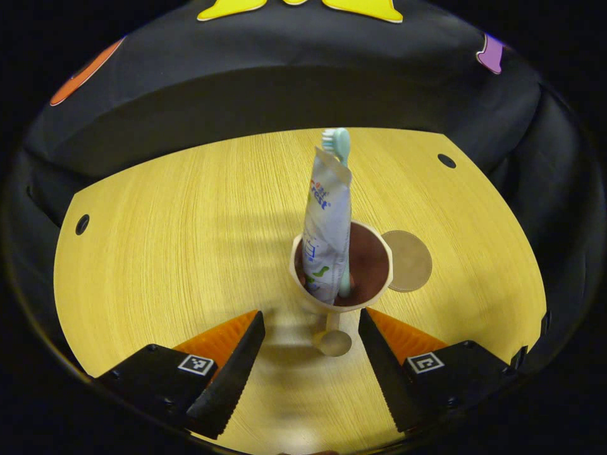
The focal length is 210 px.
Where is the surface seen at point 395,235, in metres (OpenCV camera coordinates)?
(0.134, 0.013, 0.274)

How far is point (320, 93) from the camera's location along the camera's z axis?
346 mm

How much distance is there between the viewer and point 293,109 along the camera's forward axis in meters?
0.38

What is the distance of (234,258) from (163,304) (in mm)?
130

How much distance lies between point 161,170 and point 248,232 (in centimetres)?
29.6

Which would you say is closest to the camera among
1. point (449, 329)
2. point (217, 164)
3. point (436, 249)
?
point (449, 329)

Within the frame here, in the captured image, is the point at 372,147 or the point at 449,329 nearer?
the point at 449,329

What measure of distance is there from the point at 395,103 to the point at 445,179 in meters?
0.26

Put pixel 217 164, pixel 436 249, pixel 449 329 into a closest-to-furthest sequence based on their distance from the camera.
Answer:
pixel 449 329 < pixel 436 249 < pixel 217 164

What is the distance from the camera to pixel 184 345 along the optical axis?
0.08 m

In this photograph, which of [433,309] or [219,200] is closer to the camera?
[433,309]

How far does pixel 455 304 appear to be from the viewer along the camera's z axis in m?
0.21

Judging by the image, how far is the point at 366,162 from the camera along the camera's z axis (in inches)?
14.47

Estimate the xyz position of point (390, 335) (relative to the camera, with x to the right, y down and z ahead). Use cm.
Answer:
(5.2, 7.5, 9.8)

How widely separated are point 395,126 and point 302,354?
2.034ft

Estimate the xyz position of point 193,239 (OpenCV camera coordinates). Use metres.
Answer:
(-0.161, 0.018, 0.265)

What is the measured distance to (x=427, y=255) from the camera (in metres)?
0.26

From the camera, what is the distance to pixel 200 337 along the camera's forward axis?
0.10 metres

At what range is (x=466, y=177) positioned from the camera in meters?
0.38

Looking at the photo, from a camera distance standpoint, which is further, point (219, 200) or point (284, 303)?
point (219, 200)

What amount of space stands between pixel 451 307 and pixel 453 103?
2.139ft

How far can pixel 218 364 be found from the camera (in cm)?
7.2

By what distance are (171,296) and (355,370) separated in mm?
252
